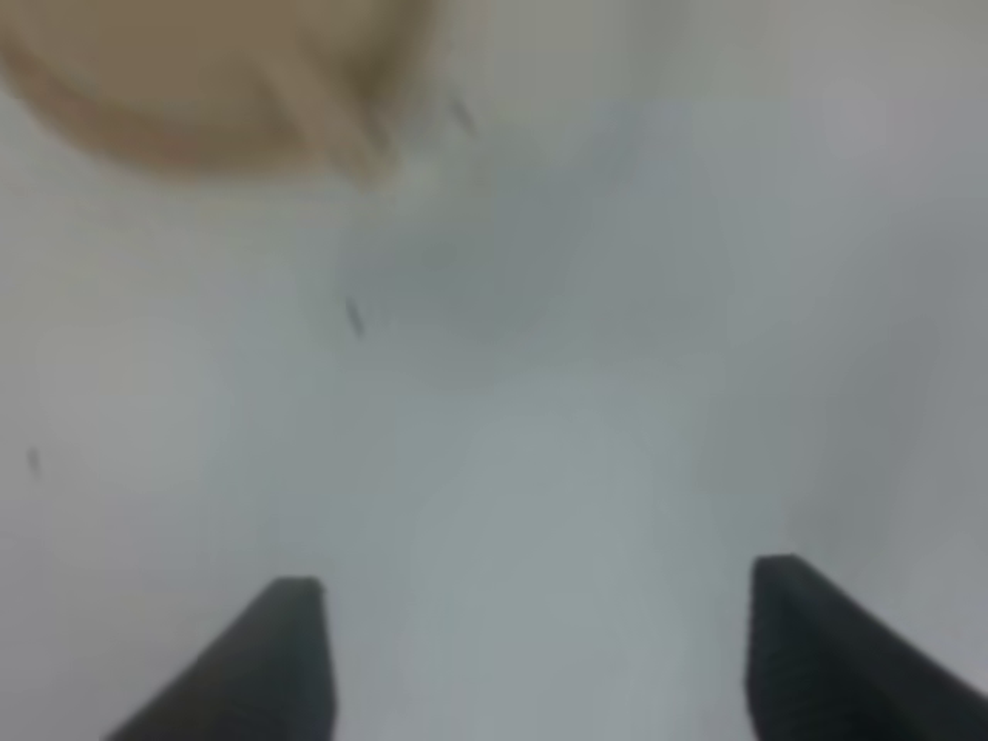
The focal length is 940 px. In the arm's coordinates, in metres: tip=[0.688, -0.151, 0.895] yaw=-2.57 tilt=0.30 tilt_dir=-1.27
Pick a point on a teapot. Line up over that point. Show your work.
Teapot: pixel (216, 76)
Spot straight below the gripper: (449, 433)
Gap right in the picture ≈ -0.057 m
Gap up in the picture ≈ 0.088 m
Picture right, in the arm's axes = (cos(yaw), sin(yaw)) = (cos(-2.57), sin(-2.57)) = (-0.841, -0.541)
Picture up, in the arm's axes = (-sin(yaw), cos(yaw)) = (0.541, -0.841)
Move = gap right * picture right + gap up * picture up = -0.057 * (-0.841, -0.541) + 0.088 * (0.541, -0.841) = (0.096, -0.043) m
Goal = tip + move = (0.688, -0.151) + (0.096, -0.043) = (0.784, -0.194) m
Length of the move = sqrt(0.096^2 + (-0.043)^2) = 0.105 m
Lined up before moving (within 0.02 m)? 0.105 >= 0.02, so no
